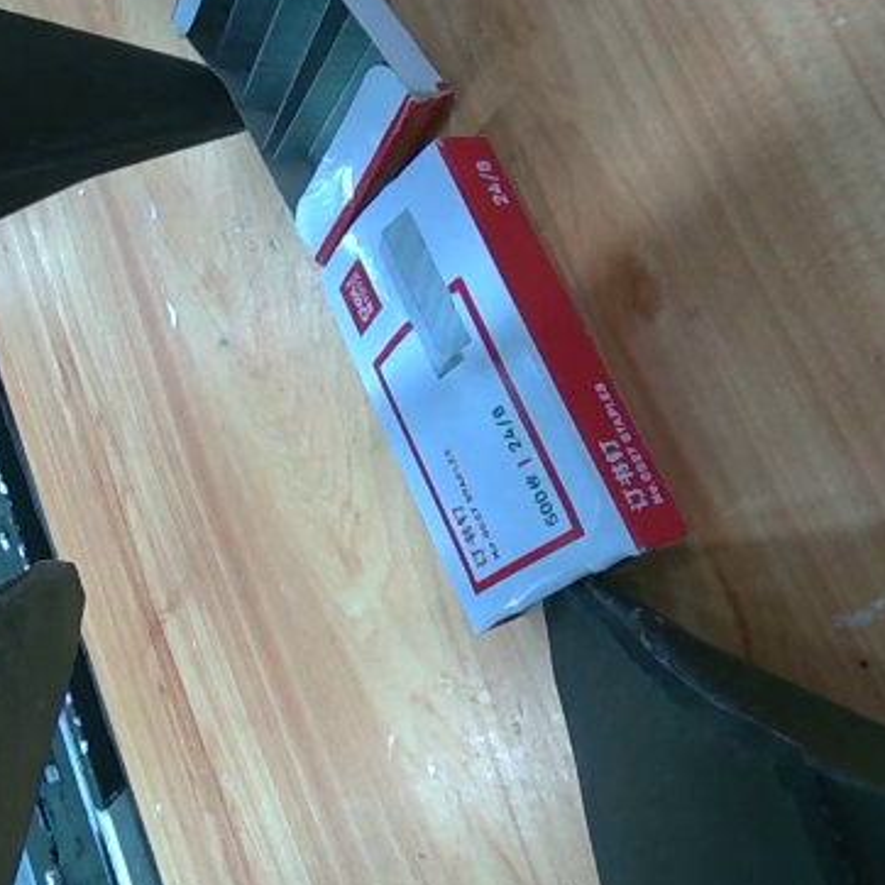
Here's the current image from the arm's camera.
Whats the length of the small white-and-red cardboard box at 534,475
Use cm. Tell me briefly.

6.8 centimetres or so.

Find the distance between the small white-and-red cardboard box at 534,475 and the camera. Use cm. Answer in a sentence.

The camera is 13.7 centimetres from the small white-and-red cardboard box at 534,475.

